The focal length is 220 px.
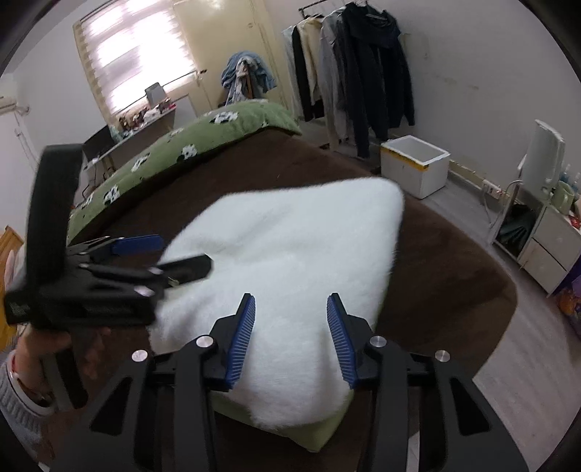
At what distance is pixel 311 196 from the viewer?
29.4 cm

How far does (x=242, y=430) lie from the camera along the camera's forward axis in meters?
0.196

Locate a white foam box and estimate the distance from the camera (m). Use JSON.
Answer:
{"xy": [414, 168], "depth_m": 0.926}

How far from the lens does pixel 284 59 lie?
186.5 cm

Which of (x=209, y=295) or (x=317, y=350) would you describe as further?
(x=209, y=295)

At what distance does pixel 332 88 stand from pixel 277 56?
1502 mm

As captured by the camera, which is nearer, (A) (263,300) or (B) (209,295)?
(A) (263,300)

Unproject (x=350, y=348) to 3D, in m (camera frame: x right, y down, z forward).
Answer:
(0.024, 0.041, 0.079)

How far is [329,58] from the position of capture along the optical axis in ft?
2.762

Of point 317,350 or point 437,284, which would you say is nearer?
point 317,350

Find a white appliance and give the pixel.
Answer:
(545, 159)

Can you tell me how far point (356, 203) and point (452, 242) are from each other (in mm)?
193

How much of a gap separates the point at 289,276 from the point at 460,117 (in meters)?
1.258

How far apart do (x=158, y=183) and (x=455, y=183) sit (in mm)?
1520

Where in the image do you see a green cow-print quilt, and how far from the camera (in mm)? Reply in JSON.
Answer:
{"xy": [189, 145], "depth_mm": 792}

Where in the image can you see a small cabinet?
(545, 247)

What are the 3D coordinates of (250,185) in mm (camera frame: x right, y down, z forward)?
(-105, -157, 595)

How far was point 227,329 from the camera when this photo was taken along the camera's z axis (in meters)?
0.091

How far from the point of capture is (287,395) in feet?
0.376

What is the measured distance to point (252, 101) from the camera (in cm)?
92.9

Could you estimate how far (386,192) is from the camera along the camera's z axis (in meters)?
0.249
